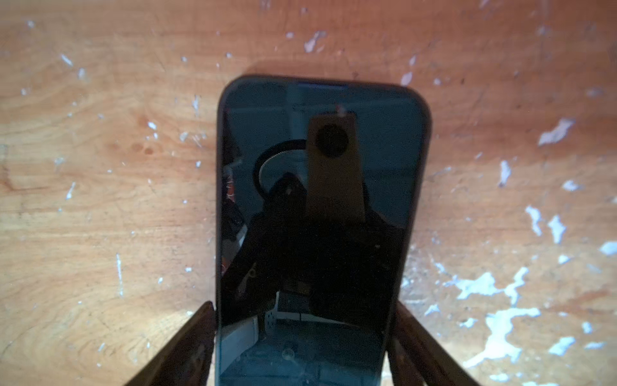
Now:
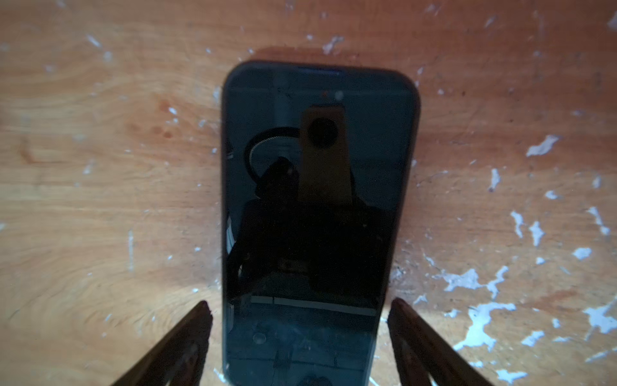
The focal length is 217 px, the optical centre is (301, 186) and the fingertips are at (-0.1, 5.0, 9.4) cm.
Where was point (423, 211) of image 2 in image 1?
[427, 213]
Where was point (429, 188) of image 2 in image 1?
[432, 187]
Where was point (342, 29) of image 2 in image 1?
[323, 23]
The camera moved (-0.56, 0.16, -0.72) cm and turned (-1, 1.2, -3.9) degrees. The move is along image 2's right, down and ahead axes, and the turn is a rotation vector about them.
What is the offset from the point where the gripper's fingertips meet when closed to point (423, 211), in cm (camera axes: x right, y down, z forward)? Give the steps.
Match in image 1: (427, 213)
Lens distortion: small
Corrected for the turn = (427, 213) rotated by (1, -1.2, 3.9) degrees = (419, 217)
Disparity in y = 217 − 211 = 6 px, too small to triangulate
Estimated depth ≈ 9.7 cm
Right of the camera = (x − centre x) × depth / focal length = (423 − 301) × 9.7 / 217 = 5.5 cm
Down from the camera = (y − centre y) × depth / focal length = (211 − 186) × 9.7 / 217 = 1.1 cm
From the fingertips = (right, down, depth) − fingertips = (5.5, 1.1, 9.7) − (-0.1, 5.0, 9.4) = (5.6, -3.9, 0.3) cm
Between the fingers? no
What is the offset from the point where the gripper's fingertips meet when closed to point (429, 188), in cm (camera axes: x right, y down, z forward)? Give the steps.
Match in image 1: (432, 187)
Lens distortion: small
Corrected for the turn = (432, 187) rotated by (1, -1.2, 3.9) degrees = (426, 192)
Disparity in y = 192 − 188 = 4 px, too small to triangulate
Estimated depth ≈ 9.4 cm
Right of the camera = (x − centre x) × depth / focal length = (429 − 301) × 9.4 / 217 = 5.5 cm
Down from the camera = (y − centre y) × depth / focal length = (188 − 186) × 9.4 / 217 = 0.1 cm
From the fingertips = (right, down, depth) − fingertips = (5.5, 0.1, 9.4) − (-0.1, 5.0, 9.4) = (5.6, -4.9, 0.0) cm
Between the fingers? no
